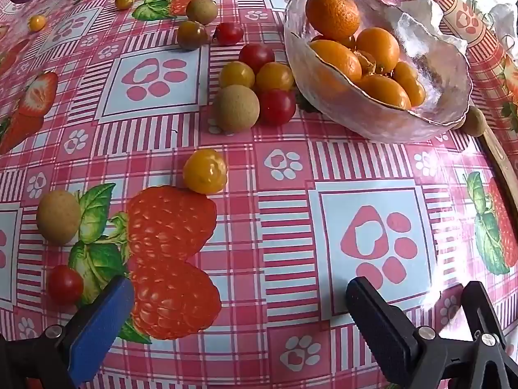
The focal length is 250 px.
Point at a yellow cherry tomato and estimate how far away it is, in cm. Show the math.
Pixel: (205, 169)
Endpoints: (205, 148), (205, 194)
Apparent size = 194 - 148 = 46 px
Physical size ≈ 2.1 cm
Depth = focal length · physical size / apparent size = 250 · 2.1 / 46 = 11.4 cm
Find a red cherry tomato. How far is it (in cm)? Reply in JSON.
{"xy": [63, 281], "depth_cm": 9.6}
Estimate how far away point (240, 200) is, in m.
0.124
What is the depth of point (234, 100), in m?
0.117
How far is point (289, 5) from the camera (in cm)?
11.3
